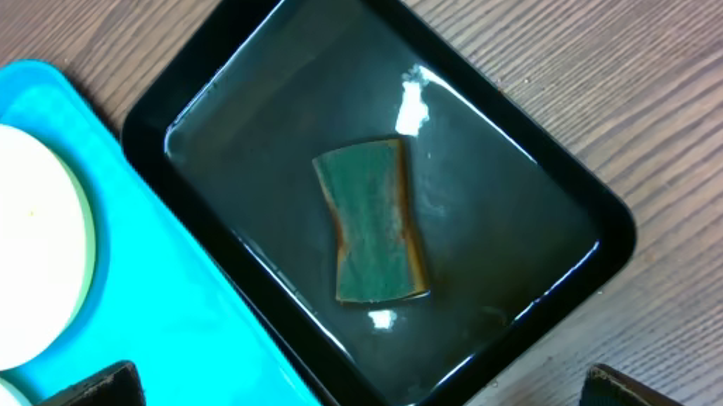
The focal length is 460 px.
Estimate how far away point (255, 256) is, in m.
0.314
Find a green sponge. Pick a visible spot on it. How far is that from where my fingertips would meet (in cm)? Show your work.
Where the fingertips would meet: at (357, 387), depth: about 9.5 cm
Green sponge: at (372, 222), depth: about 27.6 cm
Forward = object depth - fingertip depth = 27.6 - 9.5 = 18.1 cm
Right of the fingertips: about 0.8 cm
Down from the fingertips: about -3.3 cm
Total distance = sqrt(forward^2 + right^2 + down^2) = sqrt(18.1^2 + 0.8^2 + (-3.3)^2) = 18.4 cm
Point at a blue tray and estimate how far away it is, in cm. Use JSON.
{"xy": [193, 349], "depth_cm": 32.6}
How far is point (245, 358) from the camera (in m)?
0.317
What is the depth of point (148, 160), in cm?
31.3
